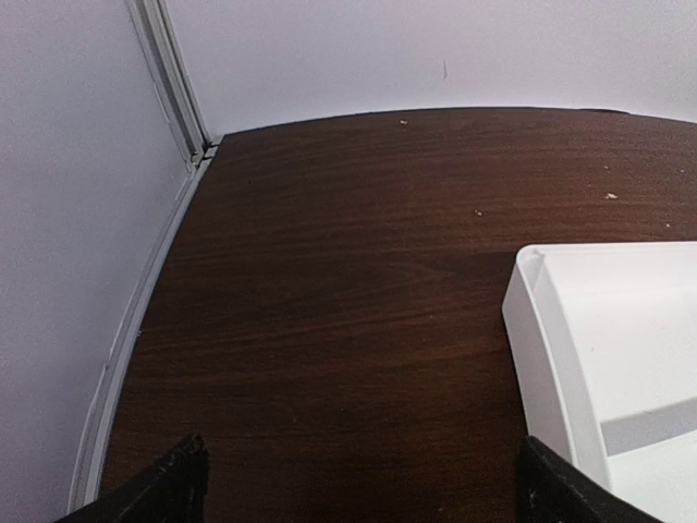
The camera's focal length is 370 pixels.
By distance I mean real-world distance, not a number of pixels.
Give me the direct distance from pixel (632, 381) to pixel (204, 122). 48.8 cm.
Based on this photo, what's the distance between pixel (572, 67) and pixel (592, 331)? 36.2 cm.
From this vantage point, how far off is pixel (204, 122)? 40.6 cm.
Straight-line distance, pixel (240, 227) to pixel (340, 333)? 12.6 cm.
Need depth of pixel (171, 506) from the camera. 7.1 cm.
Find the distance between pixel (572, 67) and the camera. 35.0 cm.
